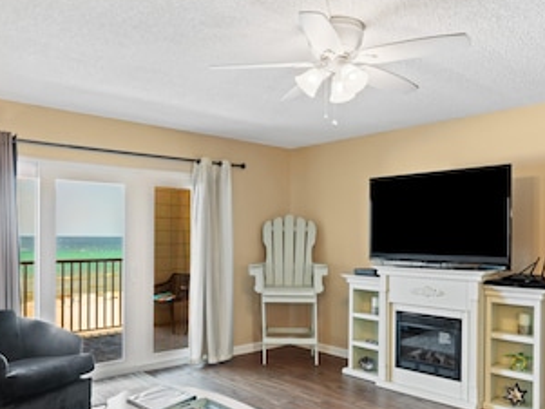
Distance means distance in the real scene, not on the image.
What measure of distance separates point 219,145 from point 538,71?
313 cm

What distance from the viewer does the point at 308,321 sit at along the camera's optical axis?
5803mm

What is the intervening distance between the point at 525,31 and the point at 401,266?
2.29 m

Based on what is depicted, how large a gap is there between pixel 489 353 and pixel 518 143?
1.75 m

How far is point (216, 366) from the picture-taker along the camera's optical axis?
16.2 ft

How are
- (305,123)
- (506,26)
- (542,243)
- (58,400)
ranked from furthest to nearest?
(305,123) > (542,243) > (58,400) > (506,26)

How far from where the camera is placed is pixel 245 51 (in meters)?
2.93

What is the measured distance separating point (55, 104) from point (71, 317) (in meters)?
1.92

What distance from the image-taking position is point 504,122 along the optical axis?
4286 millimetres

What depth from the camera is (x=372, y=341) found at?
15.4 ft

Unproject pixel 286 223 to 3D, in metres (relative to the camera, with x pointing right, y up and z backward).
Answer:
(0.16, -0.24, -5.65)

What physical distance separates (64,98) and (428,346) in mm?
3661

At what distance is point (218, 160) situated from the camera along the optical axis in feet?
17.6

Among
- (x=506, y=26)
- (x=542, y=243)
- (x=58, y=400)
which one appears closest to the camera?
(x=506, y=26)

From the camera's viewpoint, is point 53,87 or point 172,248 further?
point 172,248

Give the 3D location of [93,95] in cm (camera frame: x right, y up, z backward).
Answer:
(-139, 83, -384)

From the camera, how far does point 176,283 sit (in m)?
5.09

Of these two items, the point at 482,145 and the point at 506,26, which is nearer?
the point at 506,26

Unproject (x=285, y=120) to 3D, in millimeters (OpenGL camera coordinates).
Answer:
(113, 760, -4622)

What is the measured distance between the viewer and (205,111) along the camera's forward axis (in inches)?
169

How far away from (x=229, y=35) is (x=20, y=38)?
1.17m

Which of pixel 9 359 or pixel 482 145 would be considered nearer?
pixel 9 359

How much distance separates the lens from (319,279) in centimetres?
530
